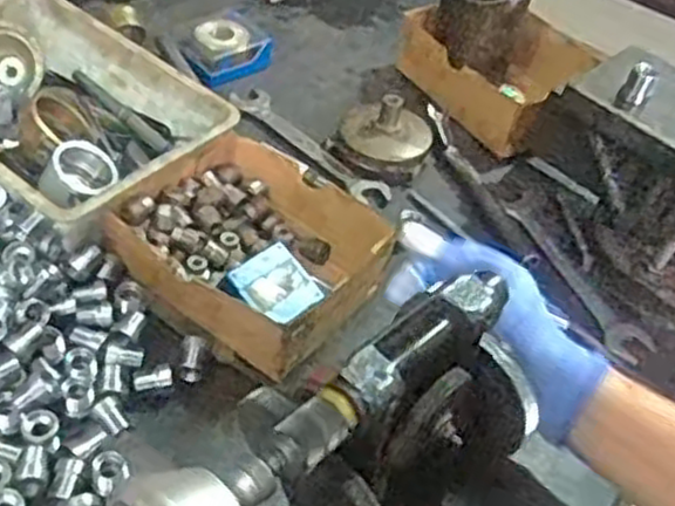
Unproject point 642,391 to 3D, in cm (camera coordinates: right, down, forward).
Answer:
(16.3, 7.5, 47.6)

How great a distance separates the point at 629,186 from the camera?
637 millimetres

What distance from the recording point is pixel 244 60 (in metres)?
0.767

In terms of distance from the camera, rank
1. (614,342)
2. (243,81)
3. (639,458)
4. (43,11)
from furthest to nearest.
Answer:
1. (243,81)
2. (43,11)
3. (614,342)
4. (639,458)

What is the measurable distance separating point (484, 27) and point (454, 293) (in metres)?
0.447

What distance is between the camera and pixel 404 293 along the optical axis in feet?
1.712

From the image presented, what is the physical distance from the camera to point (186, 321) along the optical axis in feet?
1.828

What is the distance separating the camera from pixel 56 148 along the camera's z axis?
0.560m

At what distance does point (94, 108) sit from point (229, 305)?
0.788ft

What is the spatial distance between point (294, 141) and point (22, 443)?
35.9 cm

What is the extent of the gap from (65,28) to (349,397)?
48.8 cm

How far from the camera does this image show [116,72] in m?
0.671

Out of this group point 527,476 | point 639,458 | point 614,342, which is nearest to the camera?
point 639,458

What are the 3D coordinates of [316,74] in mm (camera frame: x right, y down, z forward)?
(-21, -169, 799)

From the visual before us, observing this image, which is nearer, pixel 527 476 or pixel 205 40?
pixel 527 476

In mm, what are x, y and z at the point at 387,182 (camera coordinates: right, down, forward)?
(39, -57, 689)

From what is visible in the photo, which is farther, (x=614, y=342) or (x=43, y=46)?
(x=43, y=46)

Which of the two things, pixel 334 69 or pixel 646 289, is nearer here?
pixel 646 289

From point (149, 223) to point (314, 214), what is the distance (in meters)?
0.121

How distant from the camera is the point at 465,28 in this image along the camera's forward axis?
0.761m

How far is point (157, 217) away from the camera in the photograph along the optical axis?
576 millimetres

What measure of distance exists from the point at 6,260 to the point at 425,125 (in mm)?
367

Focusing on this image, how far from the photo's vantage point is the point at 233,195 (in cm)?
62.0
